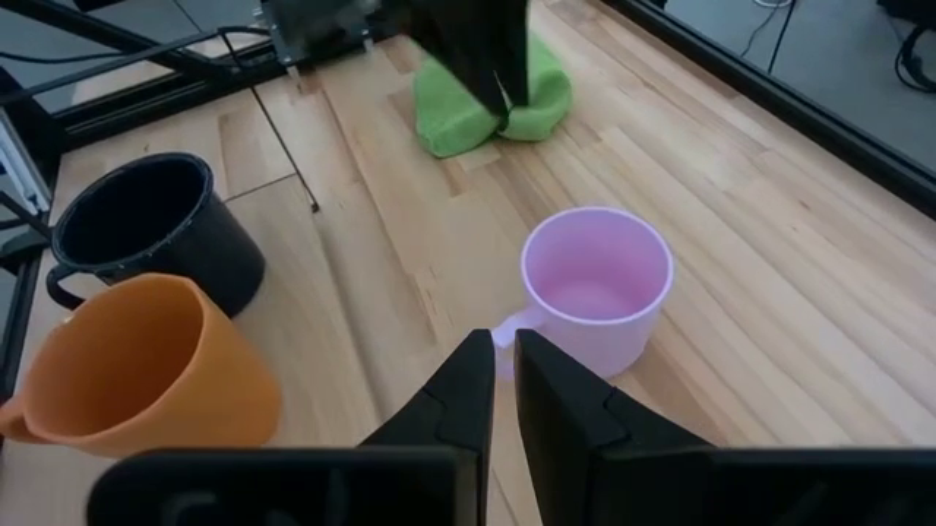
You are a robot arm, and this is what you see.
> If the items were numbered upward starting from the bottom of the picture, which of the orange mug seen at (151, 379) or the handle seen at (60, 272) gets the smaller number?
the orange mug
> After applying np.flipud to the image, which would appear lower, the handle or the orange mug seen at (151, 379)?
the handle
